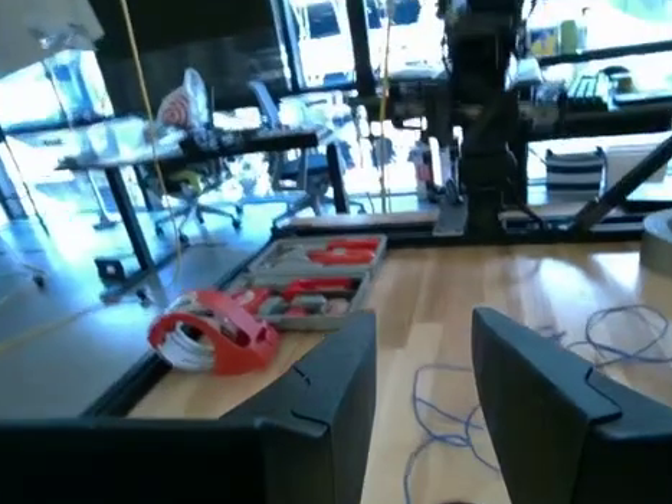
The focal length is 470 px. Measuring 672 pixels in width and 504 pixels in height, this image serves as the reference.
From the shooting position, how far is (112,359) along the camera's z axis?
2.383 metres

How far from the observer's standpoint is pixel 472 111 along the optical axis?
47.8 centimetres

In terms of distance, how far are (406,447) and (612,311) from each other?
1.020 ft

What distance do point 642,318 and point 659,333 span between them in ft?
0.104

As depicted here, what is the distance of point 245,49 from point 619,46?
9.189ft

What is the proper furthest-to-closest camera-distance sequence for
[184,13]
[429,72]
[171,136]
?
[184,13]
[171,136]
[429,72]

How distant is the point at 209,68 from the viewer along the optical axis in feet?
12.163

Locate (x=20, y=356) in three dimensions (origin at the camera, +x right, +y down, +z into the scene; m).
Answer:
(-1.659, 0.552, 2.567)

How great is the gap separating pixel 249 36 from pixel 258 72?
0.260 meters

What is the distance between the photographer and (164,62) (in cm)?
379.9

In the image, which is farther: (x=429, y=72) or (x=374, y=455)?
(x=429, y=72)

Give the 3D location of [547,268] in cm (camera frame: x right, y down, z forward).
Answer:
(30.6, 2.4, 65.0)

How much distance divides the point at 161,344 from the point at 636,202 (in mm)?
765

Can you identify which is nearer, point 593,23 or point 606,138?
point 606,138

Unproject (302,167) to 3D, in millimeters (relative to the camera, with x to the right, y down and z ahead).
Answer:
(-242, -633, 3539)

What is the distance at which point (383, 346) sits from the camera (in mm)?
549

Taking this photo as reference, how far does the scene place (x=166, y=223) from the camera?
3.868 meters

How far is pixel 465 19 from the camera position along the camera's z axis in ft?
1.519

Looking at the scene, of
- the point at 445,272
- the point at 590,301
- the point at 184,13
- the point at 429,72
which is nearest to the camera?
the point at 429,72

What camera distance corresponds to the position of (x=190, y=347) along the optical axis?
55.6 centimetres

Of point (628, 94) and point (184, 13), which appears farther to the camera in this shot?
point (184, 13)

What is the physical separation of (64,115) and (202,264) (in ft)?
7.201

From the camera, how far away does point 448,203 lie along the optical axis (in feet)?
2.917
